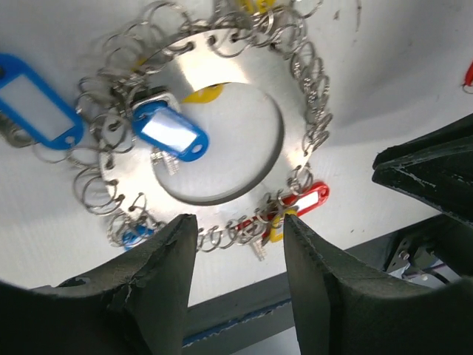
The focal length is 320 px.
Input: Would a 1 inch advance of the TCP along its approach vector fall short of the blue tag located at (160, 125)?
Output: yes
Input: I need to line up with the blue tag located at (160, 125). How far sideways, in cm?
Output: Should be 4.3 centimeters left.
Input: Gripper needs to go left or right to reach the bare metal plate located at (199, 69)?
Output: Confirmed: left.
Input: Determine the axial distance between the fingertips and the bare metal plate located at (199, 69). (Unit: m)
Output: Around 0.078 meters forward.
